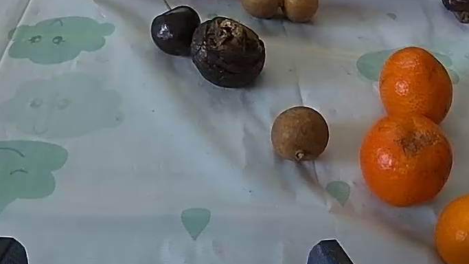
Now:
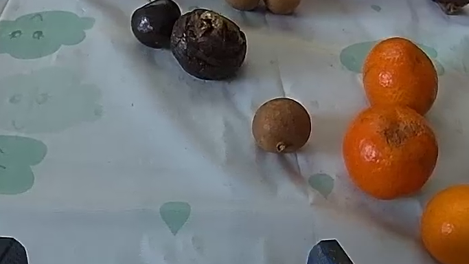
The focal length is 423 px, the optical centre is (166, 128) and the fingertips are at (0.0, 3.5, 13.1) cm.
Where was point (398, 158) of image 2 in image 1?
[414, 167]
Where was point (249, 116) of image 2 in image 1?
[268, 124]
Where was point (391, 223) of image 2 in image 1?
[406, 230]
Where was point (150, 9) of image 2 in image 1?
[169, 16]
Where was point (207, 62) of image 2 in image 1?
[228, 69]
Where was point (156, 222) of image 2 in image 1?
[176, 227]
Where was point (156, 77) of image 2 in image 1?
[176, 84]
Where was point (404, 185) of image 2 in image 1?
[419, 193]
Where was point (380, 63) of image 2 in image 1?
[396, 72]
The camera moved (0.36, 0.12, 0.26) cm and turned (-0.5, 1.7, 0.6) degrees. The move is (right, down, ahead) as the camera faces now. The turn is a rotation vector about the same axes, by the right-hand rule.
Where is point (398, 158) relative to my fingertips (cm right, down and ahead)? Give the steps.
Same point in image 1: (414, 167)
Lens distortion: too large to triangulate
Depth by eye ~ 14.5 cm
Right of the camera ~ 8.9 cm
Down from the camera ~ 1.2 cm
Offset = (right, down, depth) - fingertips = (8.9, 1.2, 14.5) - (0.0, 3.5, 13.1) = (8.9, -2.3, 1.4) cm
Between the fingers? no
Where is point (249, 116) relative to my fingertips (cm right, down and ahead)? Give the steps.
Same point in image 1: (268, 124)
Lens distortion: small
With the camera's turn undone = (268, 124) rotated by (0.5, -1.7, -0.6) degrees = (255, 119)
Disparity in x = 255 - 249 = 6 px, too small to triangulate
Depth by eye ~ 19.6 cm
Right of the camera = (x - centre x) * depth / focal length = (249 - 166) * 19.6 / 423 = 3.8 cm
Down from the camera = (y - centre y) * depth / focal length = (116 - 128) * 19.6 / 423 = -0.6 cm
Offset = (right, down, depth) - fingertips = (3.8, -0.6, 19.6) - (0.0, 3.5, 13.1) = (3.8, -4.1, 6.5) cm
Between the fingers? no
